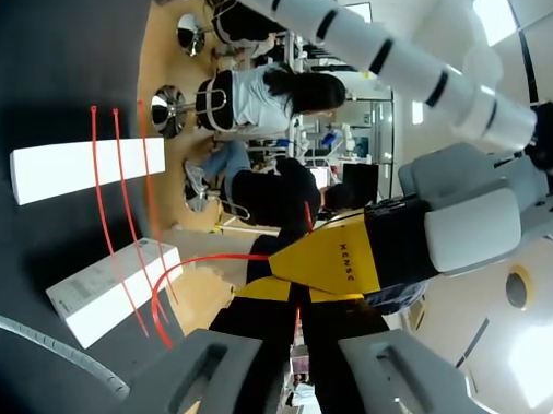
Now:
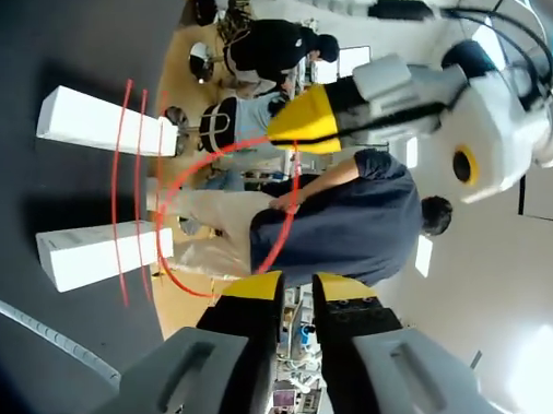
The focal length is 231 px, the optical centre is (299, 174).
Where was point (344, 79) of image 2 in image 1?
[408, 217]
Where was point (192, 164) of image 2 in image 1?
[193, 141]
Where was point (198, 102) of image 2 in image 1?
[192, 74]
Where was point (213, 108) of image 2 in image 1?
[208, 83]
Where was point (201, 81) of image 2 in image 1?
[193, 53]
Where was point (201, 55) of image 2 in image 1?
[190, 27]
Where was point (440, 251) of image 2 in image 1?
hidden
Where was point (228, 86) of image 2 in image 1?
[223, 54]
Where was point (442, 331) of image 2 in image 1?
[450, 293]
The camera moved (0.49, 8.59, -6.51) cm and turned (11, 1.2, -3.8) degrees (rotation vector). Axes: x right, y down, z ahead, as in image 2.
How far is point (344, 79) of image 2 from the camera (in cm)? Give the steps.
Match in image 1: (408, 217)
Lens distortion: too large to triangulate
Depth ≈ 12.9 cm
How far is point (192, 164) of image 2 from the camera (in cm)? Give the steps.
Match in image 1: (193, 141)
Lens distortion: too large to triangulate
Depth ≈ 179.1 cm
